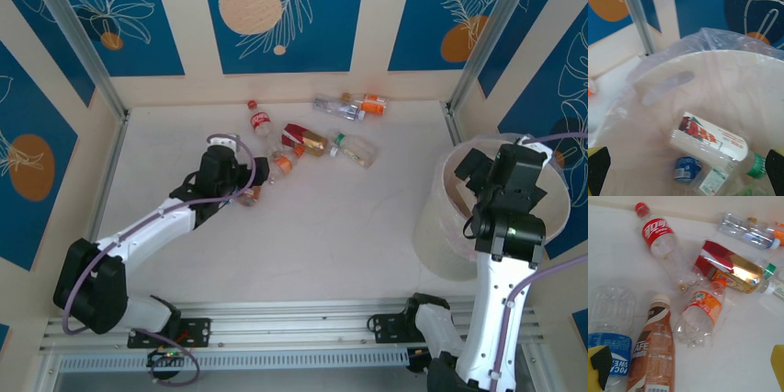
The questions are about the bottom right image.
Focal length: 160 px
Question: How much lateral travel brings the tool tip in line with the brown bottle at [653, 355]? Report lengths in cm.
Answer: 4.5 cm to the left

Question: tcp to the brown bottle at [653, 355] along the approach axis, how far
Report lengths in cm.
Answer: 7.7 cm

